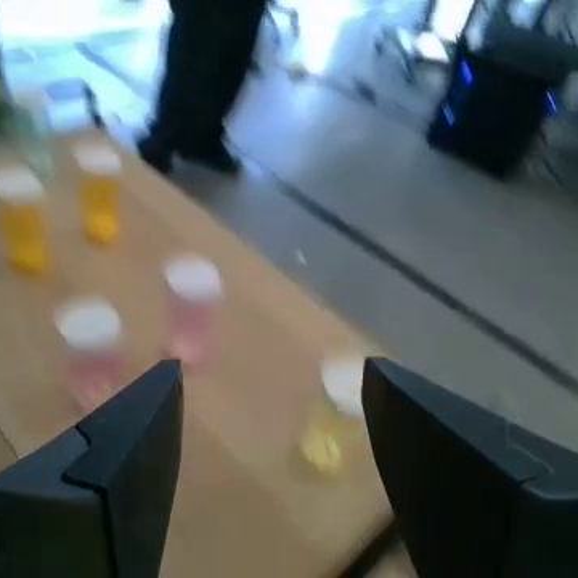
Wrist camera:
Move the jaws to point at the white ribbed cap @ (16, 185): how far each way?
Left 13.0 centimeters; up 0.9 centimeters
Would a 9 centimeters advance of the TCP along its approach vector fall short of the white ribbed cap @ (16, 185)?
Yes
